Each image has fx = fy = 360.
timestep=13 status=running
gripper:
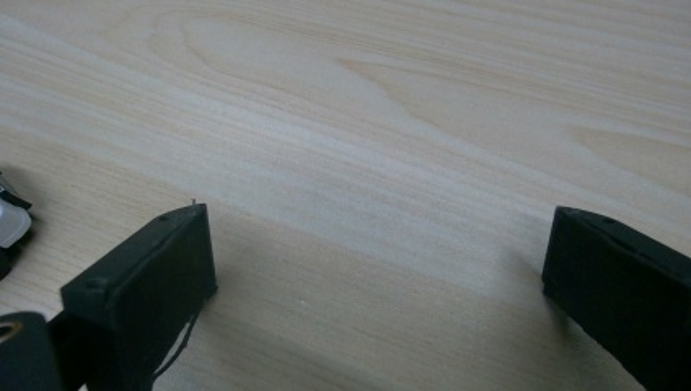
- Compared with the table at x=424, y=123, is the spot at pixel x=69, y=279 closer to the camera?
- yes
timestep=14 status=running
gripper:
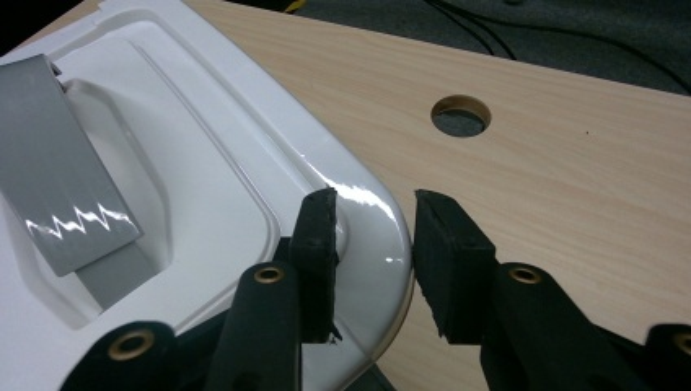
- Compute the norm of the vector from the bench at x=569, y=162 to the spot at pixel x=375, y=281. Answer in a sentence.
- The real-world distance between the bench at x=569, y=162 and the spot at pixel x=375, y=281 is approximately 23.8 centimetres.
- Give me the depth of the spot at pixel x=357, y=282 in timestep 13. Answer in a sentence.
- The z-distance from the camera to the spot at pixel x=357, y=282 in timestep 13 is 9.6 centimetres.
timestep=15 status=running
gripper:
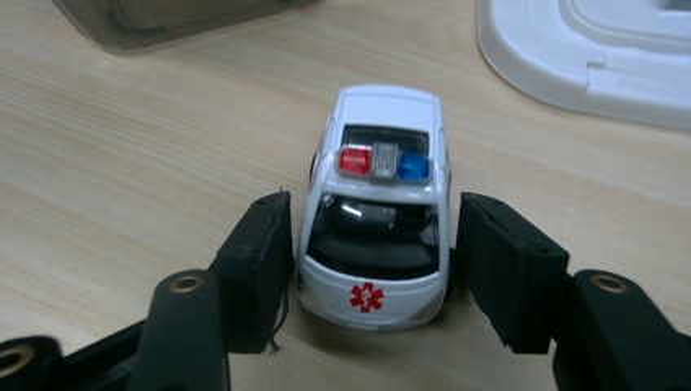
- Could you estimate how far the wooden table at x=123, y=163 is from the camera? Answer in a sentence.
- As far as I can tell, the wooden table at x=123, y=163 is 13.0 centimetres from the camera.
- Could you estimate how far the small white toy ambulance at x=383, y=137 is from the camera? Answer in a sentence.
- The range from the camera to the small white toy ambulance at x=383, y=137 is 9.0 centimetres.
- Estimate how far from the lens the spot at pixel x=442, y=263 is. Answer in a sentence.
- The camera depth at the spot at pixel x=442, y=263 is 8.0 centimetres.
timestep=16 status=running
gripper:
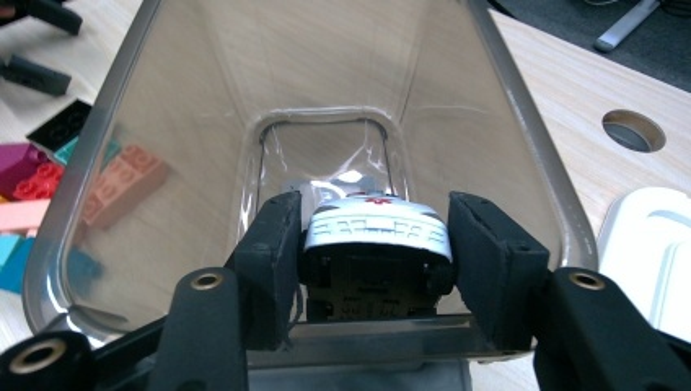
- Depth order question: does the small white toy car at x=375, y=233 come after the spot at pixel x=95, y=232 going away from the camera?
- no
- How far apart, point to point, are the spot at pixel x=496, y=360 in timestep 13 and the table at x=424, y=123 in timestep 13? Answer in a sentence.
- The spot at pixel x=496, y=360 in timestep 13 and the table at x=424, y=123 in timestep 13 are 7.5 centimetres apart.
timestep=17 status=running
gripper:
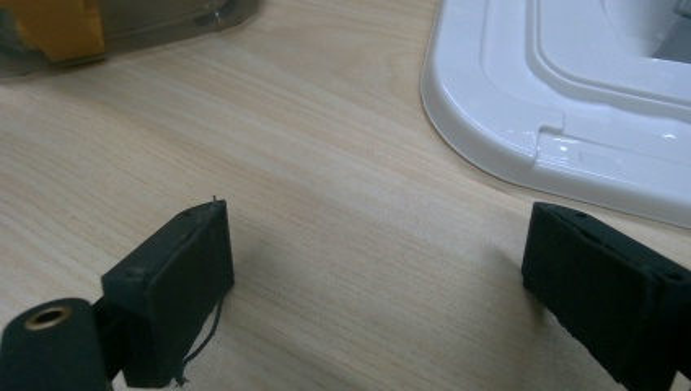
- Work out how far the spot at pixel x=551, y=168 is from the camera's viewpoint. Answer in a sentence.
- The range from the camera to the spot at pixel x=551, y=168 is 10.6 centimetres.
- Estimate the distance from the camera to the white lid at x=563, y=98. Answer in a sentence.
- The white lid at x=563, y=98 has a depth from the camera of 12.3 centimetres.
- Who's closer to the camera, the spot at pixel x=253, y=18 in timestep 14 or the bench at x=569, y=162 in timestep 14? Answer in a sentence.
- The spot at pixel x=253, y=18 in timestep 14 and the bench at x=569, y=162 in timestep 14 differ in depth, and the closer of them is the bench at x=569, y=162 in timestep 14.
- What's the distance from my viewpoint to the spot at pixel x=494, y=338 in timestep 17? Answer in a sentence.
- From the lens, the spot at pixel x=494, y=338 in timestep 17 is about 9.2 centimetres away.
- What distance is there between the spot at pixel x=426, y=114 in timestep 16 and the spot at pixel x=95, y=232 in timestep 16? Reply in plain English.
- Straight-line distance, the spot at pixel x=426, y=114 in timestep 16 to the spot at pixel x=95, y=232 in timestep 16: 19.9 centimetres.
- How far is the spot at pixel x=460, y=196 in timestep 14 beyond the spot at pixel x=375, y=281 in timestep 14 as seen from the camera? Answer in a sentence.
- The extra depth of the spot at pixel x=460, y=196 in timestep 14 over the spot at pixel x=375, y=281 in timestep 14 is 16.4 centimetres.
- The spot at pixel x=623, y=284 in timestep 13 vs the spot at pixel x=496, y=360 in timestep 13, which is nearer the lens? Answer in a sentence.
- The spot at pixel x=623, y=284 in timestep 13 and the spot at pixel x=496, y=360 in timestep 13 differ in depth, and the closer of them is the spot at pixel x=623, y=284 in timestep 13.
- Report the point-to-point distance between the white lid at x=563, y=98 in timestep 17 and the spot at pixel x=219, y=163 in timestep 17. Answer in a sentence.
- The vector from the white lid at x=563, y=98 in timestep 17 to the spot at pixel x=219, y=163 in timestep 17 has a length of 12.1 centimetres.
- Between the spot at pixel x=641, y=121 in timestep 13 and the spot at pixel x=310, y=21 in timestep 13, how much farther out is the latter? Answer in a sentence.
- The depth offset of the spot at pixel x=310, y=21 in timestep 13 relative to the spot at pixel x=641, y=121 in timestep 13 is 2.7 centimetres.
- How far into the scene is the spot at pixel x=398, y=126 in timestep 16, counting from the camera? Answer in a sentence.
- Along the camera's viewing axis, the spot at pixel x=398, y=126 in timestep 16 is 29.9 centimetres out.
